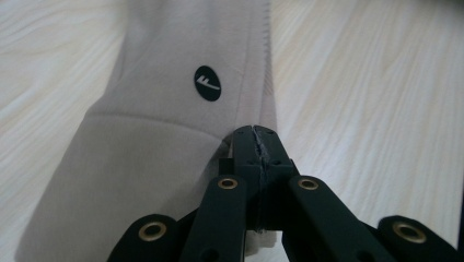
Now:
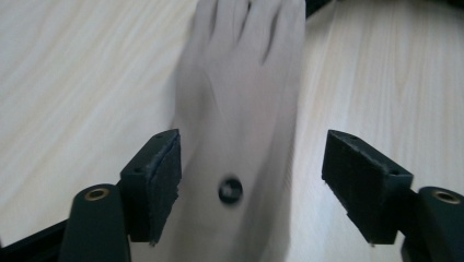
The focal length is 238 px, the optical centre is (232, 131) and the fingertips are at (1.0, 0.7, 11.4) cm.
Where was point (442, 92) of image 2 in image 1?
[434, 79]
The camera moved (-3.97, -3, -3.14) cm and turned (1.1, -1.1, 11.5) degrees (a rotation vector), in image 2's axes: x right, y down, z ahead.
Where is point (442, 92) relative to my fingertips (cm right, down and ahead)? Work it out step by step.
In image 1: (434, 79)
Lens distortion: small
With the camera's turn undone = (434, 79) rotated by (-1.1, 1.1, -11.5) degrees = (427, 43)
Disparity in y = 43 − 92 = -49 px
Pixels from centre = 43 − 131 = -88 px
Depth = (focal length × move down − pixels from centre × move ahead) ÷ disparity = (238 × (-3) − (-88) × (-3.14)) ÷ (-49) = (-714 − 276.32) ÷ (-49) = -990.32 ÷ (-49) = 20.2 cm
Right of the camera ≈ 18.0 cm
Down from the camera ≈ -3.4 cm
From the fingertips = (right, down, depth) − fingertips = (18.0, -3.4, 20.2) − (1.0, 0.7, 11.4) = (17.0, -4.1, 8.8) cm
If I closed now, would that point be between the fingertips? no
